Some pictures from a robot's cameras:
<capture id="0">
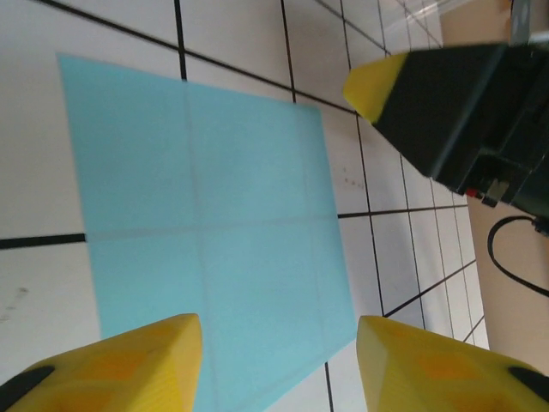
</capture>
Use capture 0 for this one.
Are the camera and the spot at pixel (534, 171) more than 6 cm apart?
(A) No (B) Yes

B

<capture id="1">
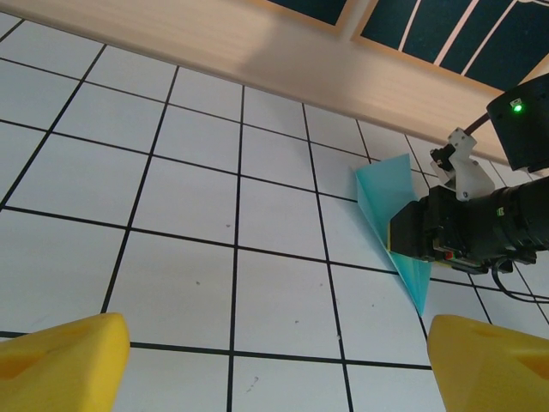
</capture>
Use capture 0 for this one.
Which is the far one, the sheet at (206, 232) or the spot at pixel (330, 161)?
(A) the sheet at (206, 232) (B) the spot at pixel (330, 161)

B

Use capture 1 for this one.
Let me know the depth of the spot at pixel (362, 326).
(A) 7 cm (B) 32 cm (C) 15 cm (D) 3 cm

B

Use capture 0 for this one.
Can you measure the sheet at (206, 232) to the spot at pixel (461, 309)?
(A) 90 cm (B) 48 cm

B

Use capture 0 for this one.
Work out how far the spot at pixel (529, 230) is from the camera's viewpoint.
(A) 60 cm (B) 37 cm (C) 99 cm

A

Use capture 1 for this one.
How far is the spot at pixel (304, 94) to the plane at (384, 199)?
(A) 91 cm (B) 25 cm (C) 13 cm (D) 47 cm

B

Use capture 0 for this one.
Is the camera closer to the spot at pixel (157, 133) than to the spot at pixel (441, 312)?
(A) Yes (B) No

A

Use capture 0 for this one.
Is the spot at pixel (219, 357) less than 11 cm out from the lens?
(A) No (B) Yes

A

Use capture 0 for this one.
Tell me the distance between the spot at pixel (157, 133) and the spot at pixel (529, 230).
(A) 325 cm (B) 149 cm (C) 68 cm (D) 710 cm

C

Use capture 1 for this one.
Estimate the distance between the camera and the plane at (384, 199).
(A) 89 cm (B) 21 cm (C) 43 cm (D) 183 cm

C

